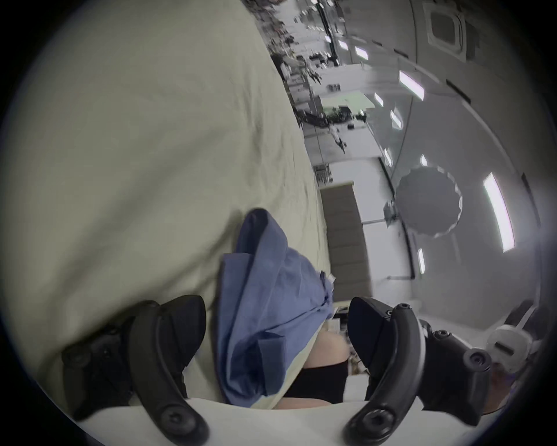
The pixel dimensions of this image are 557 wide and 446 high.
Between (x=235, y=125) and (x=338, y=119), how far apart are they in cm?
288.4

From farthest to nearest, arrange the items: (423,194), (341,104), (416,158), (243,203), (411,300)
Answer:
(416,158) → (411,300) → (341,104) → (423,194) → (243,203)

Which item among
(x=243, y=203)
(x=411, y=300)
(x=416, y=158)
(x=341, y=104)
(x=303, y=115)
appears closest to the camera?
(x=243, y=203)

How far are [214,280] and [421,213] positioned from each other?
2039 millimetres

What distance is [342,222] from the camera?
1.45 m

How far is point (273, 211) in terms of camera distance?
242 mm

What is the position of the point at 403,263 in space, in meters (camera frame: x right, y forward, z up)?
(5.066, 5.356, -1.603)

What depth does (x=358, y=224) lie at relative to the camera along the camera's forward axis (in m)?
1.40

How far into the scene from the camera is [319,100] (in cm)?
301.1

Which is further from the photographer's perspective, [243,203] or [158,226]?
[243,203]

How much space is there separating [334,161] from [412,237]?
221.29 inches

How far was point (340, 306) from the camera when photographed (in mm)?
1220

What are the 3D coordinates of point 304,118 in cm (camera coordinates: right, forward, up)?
(43.0, 236.7, 176.3)

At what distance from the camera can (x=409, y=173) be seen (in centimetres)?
146.1

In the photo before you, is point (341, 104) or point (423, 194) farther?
point (341, 104)

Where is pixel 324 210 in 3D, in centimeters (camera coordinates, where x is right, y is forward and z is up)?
(44.6, 156.2, 12.8)

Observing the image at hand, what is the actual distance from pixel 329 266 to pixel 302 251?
98.7cm

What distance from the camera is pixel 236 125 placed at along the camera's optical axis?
16.7 centimetres

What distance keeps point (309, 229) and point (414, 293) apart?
24.091ft

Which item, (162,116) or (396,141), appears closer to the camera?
(162,116)

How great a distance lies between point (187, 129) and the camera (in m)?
0.10

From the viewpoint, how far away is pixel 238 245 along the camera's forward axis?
0.463 feet
